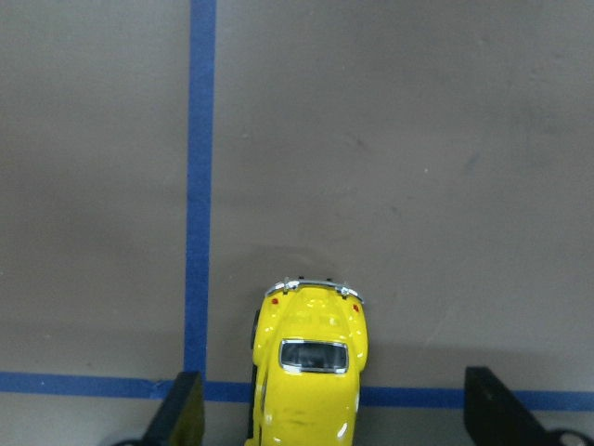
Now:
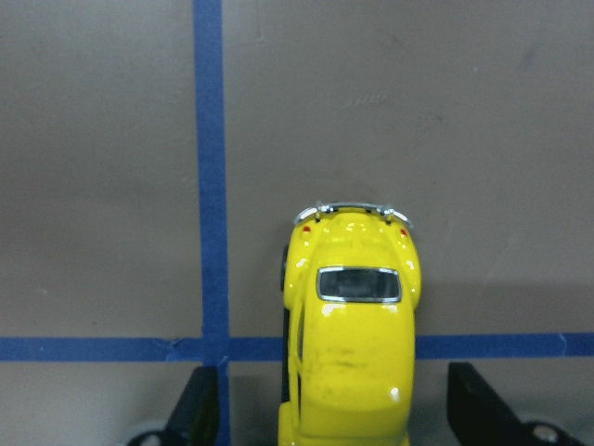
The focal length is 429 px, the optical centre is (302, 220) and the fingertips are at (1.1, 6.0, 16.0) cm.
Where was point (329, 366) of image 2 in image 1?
[284, 422]
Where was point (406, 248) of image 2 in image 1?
[357, 322]
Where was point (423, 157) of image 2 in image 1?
[378, 240]
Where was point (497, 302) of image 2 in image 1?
[434, 362]
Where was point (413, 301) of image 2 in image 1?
[359, 366]
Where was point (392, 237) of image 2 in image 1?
[345, 312]
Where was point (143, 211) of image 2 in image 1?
[137, 272]
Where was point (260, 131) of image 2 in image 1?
[241, 212]
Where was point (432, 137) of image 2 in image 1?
[387, 224]
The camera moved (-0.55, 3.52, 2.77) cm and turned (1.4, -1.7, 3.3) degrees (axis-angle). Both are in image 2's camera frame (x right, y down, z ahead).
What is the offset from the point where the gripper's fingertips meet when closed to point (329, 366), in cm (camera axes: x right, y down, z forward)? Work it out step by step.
Same point in image 1: (284, 422)
Lens distortion: small
With the camera's turn undone = (284, 422) rotated by (-1.4, 1.7, -3.3) degrees = (309, 435)
Disparity in y = 435 - 366 = 69 px
Pixels from centre = 435 - 220 = 215 px
Depth = (focal length * move down - pixels from centre * move ahead) / disparity = (429 * 3.52 - 215 * 2.77) / 69 = (1510.08 - 595.55) / 69 = 914.53 / 69 = 13.3 cm
Right of the camera = (x - centre x) * depth / focal length = (329 - 302) * 13.3 / 429 = 0.8 cm
Down from the camera = (y - centre y) * depth / focal length = (366 - 220) * 13.3 / 429 = 4.5 cm
From the fingertips = (right, down, depth) - fingertips = (0.8, 4.5, 13.3) - (1.1, 6.0, 16.0) = (-0.3, -1.5, -2.7) cm
If I closed now, would that point be between the fingertips? maybe
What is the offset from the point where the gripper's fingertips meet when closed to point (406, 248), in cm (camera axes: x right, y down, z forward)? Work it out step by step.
Same point in image 1: (357, 322)
Lens distortion: small
With the camera's turn undone = (357, 322) rotated by (-1.4, 1.7, -3.3) degrees = (377, 330)
Disparity in y = 330 - 248 = 82 px
Pixels from centre = 330 - 220 = 110 px
Depth = (focal length * move down - pixels from centre * move ahead) / disparity = (429 * 3.52 - 110 * 2.77) / 82 = (1510.08 - 304.7) / 82 = 1205.38 / 82 = 14.7 cm
Right of the camera = (x - centre x) * depth / focal length = (406 - 302) * 14.7 / 429 = 3.6 cm
Down from the camera = (y - centre y) * depth / focal length = (248 - 220) * 14.7 / 429 = 1.0 cm
From the fingertips = (right, down, depth) - fingertips = (3.6, 1.0, 14.7) - (1.1, 6.0, 16.0) = (2.5, -5.0, -1.3) cm
If I closed now, would that point be between the fingertips? no
